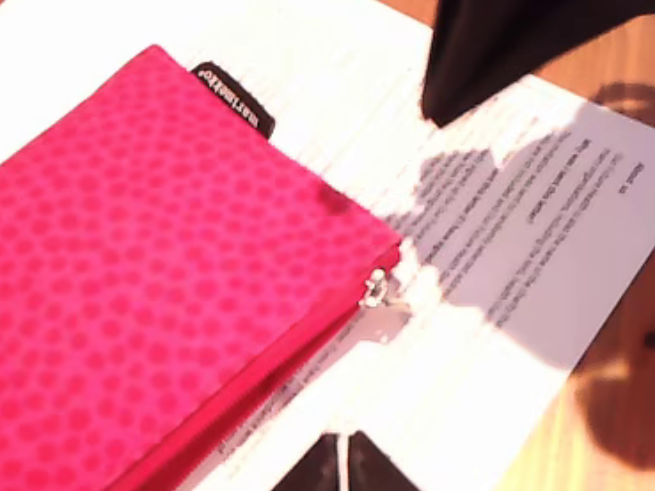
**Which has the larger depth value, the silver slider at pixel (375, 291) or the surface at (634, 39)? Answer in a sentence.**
Checking the silver slider at pixel (375, 291) against the surface at (634, 39), the farther from the camera turns out to be the surface at (634, 39).

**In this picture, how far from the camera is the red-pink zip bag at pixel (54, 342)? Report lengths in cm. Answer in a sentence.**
The red-pink zip bag at pixel (54, 342) is at a depth of 24.3 centimetres.

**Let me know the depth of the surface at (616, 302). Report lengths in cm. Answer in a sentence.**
The surface at (616, 302) appears at a camera distance of 27.2 centimetres.

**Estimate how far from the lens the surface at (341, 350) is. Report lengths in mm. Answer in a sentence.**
The depth of the surface at (341, 350) is 275 millimetres.

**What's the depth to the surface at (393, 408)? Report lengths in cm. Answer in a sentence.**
The surface at (393, 408) sits 26.2 centimetres from the camera.

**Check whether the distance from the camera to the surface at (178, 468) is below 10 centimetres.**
No.

